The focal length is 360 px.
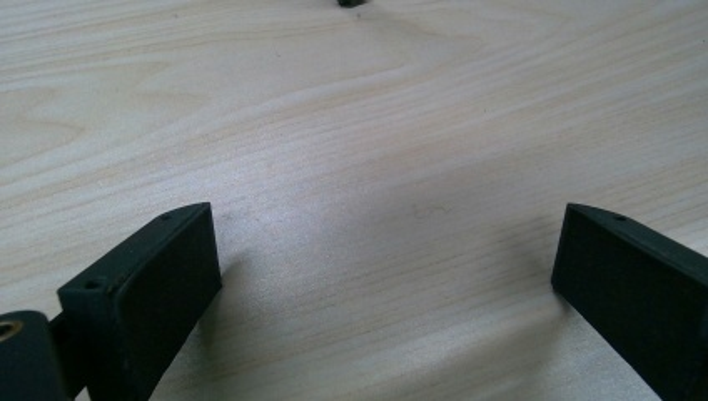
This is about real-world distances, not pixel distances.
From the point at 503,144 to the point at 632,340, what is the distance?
91 mm

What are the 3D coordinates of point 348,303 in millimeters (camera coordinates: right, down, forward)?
(-2, 35, 124)

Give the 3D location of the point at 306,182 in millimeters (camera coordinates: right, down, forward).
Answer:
(-19, -7, 142)

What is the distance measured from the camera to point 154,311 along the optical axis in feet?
0.23

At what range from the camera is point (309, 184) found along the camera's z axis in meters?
0.14

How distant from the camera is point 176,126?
0.15 meters

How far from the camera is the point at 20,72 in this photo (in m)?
0.16

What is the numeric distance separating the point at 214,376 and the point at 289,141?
0.09 meters

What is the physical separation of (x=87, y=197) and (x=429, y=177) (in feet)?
0.43

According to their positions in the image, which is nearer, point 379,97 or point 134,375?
point 134,375

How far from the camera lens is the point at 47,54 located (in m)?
0.17

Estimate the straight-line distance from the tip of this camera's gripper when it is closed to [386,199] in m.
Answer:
0.03

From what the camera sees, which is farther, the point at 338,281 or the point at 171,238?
the point at 338,281

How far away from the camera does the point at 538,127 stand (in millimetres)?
154

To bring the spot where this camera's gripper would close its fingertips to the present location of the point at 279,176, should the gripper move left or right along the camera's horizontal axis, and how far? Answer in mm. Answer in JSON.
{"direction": "left", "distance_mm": 39}

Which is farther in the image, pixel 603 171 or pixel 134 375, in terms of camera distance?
pixel 603 171

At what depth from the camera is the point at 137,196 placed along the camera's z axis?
138 mm

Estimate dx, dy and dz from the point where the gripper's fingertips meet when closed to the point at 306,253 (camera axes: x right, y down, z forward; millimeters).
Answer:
(-27, 11, 17)

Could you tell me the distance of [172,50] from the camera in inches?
6.68

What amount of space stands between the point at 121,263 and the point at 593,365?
12.1 cm

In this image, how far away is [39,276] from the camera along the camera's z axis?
0.12m

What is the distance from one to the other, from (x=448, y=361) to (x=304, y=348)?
0.05 m

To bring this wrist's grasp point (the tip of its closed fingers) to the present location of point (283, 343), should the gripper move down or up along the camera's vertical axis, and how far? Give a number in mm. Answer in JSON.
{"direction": "down", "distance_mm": 39}

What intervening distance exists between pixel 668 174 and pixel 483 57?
0.09 meters

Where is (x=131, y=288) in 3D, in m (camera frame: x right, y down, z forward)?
(-0.039, 0.015, 0.063)
